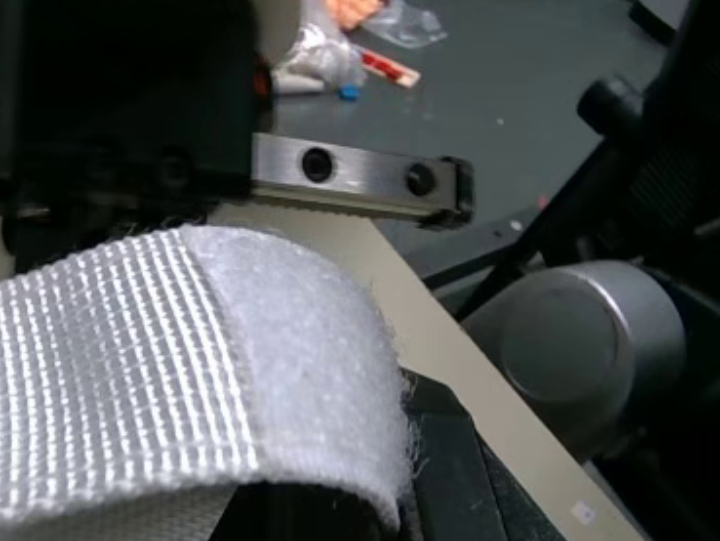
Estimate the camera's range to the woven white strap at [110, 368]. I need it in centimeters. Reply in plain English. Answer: It's 5.8 centimeters away.
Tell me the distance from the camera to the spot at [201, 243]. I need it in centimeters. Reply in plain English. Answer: Looks like 6.7 centimeters.
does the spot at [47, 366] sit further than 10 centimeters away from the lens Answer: no
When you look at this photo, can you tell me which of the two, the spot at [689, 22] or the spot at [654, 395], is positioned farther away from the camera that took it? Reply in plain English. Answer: the spot at [689, 22]
